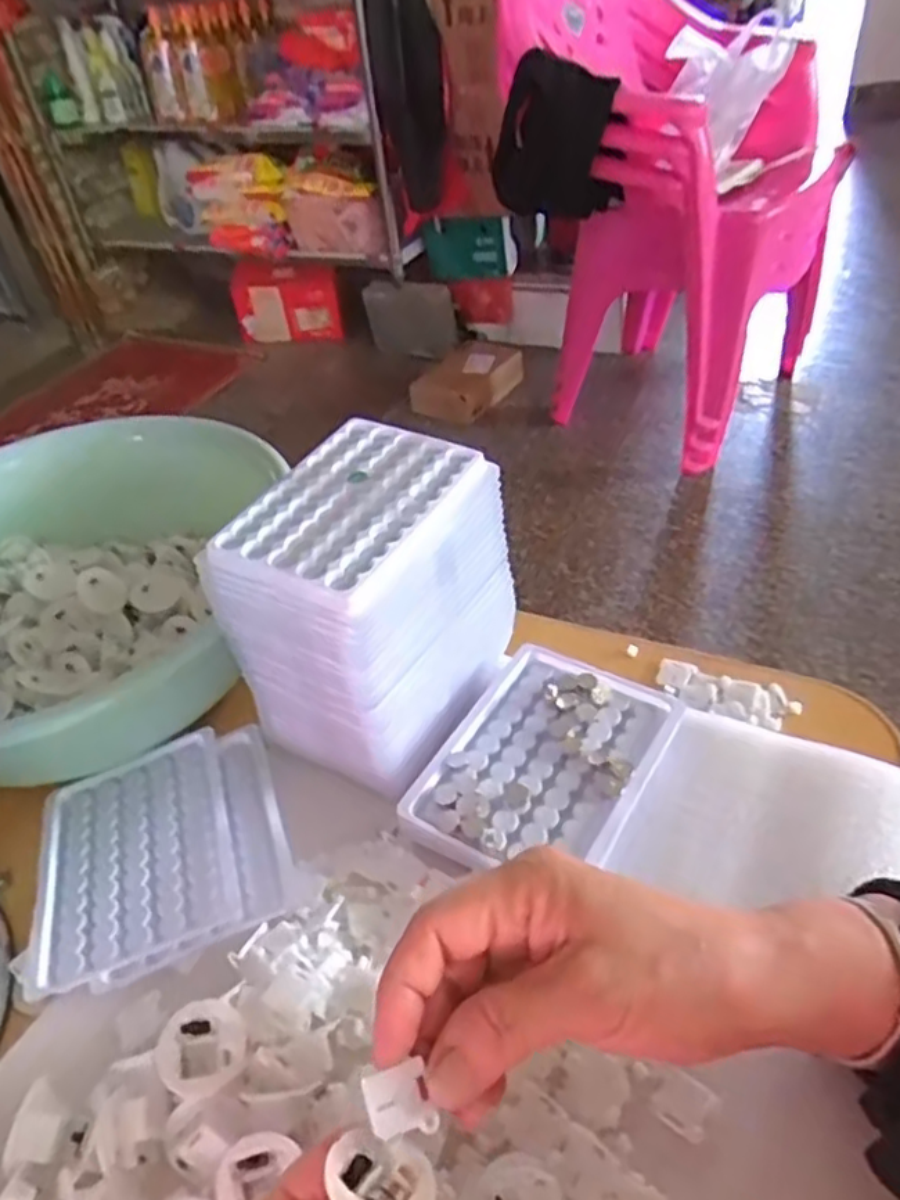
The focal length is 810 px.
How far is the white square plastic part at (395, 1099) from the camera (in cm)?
24.4
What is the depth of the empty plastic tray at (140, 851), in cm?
40.6
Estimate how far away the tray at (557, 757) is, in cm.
40.6
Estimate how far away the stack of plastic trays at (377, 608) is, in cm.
42.7
